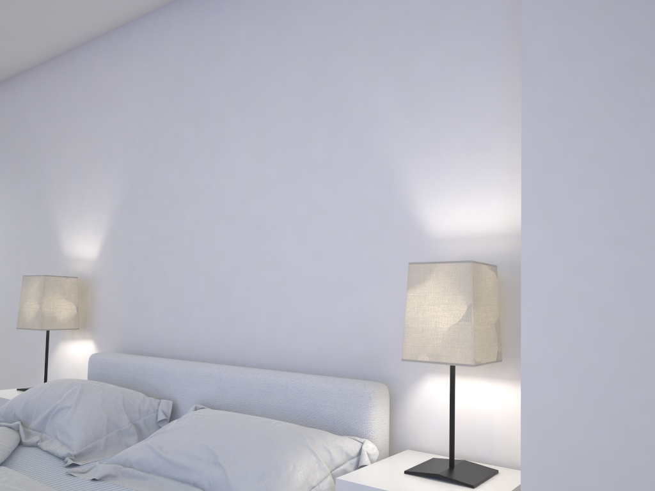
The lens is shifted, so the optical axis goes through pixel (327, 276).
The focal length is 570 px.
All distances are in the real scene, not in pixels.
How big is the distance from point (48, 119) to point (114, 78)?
2.21 ft

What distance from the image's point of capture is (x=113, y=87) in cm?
297

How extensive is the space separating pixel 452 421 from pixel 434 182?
757 mm

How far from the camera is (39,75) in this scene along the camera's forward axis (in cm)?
345

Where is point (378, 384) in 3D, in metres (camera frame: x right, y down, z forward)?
(0.16, 0.35, 1.80)

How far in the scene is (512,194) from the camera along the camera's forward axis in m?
1.69

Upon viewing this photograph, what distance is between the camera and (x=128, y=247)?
282 cm

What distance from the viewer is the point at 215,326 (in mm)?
2409

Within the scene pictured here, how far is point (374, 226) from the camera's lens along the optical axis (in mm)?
1965

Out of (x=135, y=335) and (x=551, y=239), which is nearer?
(x=551, y=239)

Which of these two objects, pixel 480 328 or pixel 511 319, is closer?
pixel 480 328

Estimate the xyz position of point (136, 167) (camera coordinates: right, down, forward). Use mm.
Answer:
(-948, -540, 2812)

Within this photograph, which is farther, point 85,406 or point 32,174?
point 32,174

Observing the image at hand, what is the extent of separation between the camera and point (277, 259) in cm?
222

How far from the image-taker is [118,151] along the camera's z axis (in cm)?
291

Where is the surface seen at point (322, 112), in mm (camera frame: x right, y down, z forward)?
(-20, -614, 2132)

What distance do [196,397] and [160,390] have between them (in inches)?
8.8

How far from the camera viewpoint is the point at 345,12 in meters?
2.09

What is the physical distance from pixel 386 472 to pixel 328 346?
59 cm

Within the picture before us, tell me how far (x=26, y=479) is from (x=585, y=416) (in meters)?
1.47

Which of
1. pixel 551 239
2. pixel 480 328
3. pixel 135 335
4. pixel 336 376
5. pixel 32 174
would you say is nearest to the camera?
pixel 551 239

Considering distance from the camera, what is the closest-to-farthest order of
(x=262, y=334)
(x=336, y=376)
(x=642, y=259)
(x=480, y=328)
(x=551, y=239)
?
(x=642, y=259) < (x=551, y=239) < (x=480, y=328) < (x=336, y=376) < (x=262, y=334)

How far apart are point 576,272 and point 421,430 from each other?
779 millimetres
